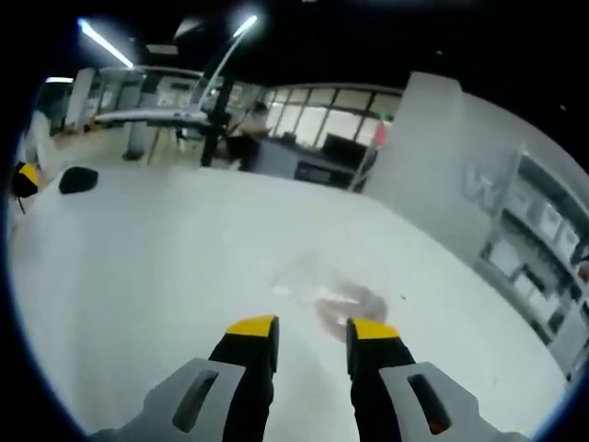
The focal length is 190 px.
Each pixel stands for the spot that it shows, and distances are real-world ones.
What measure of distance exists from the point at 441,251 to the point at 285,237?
62.8 centimetres

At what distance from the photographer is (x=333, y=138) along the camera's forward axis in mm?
2976

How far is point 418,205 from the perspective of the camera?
7.119 feet

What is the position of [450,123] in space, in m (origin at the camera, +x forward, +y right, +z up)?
(1.711, 1.815, 1.329)

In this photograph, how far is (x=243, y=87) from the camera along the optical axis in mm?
3620

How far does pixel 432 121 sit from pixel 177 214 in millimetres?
2781

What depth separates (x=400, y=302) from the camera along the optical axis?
24.4 centimetres

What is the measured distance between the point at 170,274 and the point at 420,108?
289.6 centimetres

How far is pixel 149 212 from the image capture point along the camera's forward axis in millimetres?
205

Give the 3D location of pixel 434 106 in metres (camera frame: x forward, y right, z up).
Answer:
(1.772, 1.667, 1.600)

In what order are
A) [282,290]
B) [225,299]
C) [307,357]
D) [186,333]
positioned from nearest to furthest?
[186,333] → [307,357] → [225,299] → [282,290]

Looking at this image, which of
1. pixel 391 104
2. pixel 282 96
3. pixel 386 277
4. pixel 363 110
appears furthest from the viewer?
pixel 282 96

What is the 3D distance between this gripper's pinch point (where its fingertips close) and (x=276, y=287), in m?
0.080

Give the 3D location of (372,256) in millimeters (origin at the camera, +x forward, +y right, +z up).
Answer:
(347, 121, -52)

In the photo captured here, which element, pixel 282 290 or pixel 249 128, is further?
pixel 249 128

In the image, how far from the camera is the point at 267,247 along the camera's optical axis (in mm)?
252

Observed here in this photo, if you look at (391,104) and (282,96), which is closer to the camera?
(391,104)

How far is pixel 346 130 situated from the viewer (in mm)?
3414

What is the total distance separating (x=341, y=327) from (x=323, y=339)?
0.028 meters

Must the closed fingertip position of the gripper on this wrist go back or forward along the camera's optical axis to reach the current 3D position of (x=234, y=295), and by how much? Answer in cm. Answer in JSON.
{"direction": "forward", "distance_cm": 3.6}

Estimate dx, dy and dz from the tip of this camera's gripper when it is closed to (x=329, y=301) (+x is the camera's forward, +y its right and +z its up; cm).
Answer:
(7.6, 1.4, -2.5)

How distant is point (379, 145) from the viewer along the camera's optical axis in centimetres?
229.3

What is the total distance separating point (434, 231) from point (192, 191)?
2.454 metres

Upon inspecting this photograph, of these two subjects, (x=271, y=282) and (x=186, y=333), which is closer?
(x=186, y=333)

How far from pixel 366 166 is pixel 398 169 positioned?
42.5 centimetres

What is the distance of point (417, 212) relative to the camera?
7.153 ft

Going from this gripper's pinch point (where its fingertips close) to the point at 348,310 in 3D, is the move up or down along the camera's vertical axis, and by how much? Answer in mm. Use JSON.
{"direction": "down", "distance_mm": 35}
